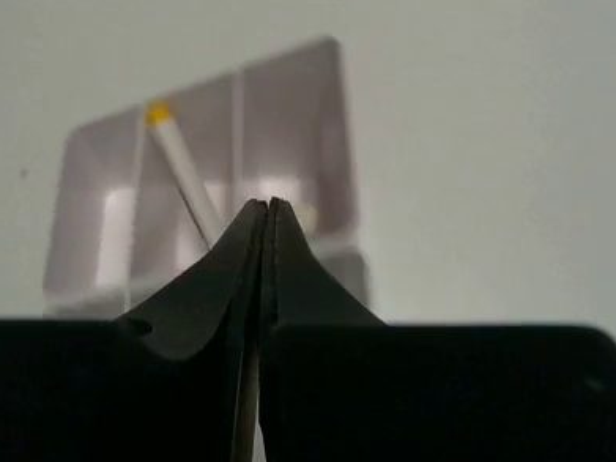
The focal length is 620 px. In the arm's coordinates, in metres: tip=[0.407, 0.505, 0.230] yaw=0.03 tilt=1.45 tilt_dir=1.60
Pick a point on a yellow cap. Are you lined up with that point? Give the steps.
Yellow cap: at (159, 112)
Where the gripper would land if lowered vertically: (289, 386)
Error right in the picture ≈ -0.063 m
Error up in the picture ≈ 0.108 m
Picture right, in the arm's axes = (cos(yaw), sin(yaw)) = (cos(0.03), sin(0.03)) = (1.000, 0.030)
Picture up, in the arm's axes = (-sin(yaw), cos(yaw)) = (-0.030, 1.000)
Move = error right × picture right + error up × picture up = -0.063 × (1.000, 0.030) + 0.108 × (-0.030, 1.000) = (-0.066, 0.106) m
Target = tip + move = (0.407, 0.505) + (-0.066, 0.106) = (0.341, 0.611) m
Distance to move = √((-0.066)² + 0.106²) = 0.125 m
Lined up (within 0.02 m)? 0.125 ≥ 0.02, so no
